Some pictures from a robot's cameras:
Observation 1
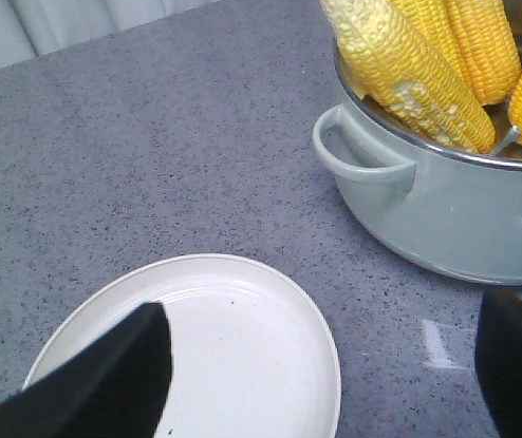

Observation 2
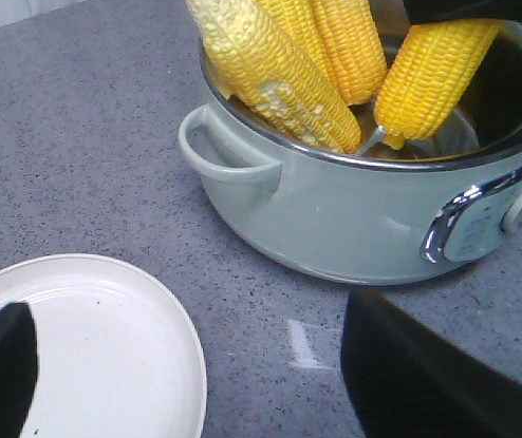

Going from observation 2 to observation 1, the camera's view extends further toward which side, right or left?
left
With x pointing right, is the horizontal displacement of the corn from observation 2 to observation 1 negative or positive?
positive
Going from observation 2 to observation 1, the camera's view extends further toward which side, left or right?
left
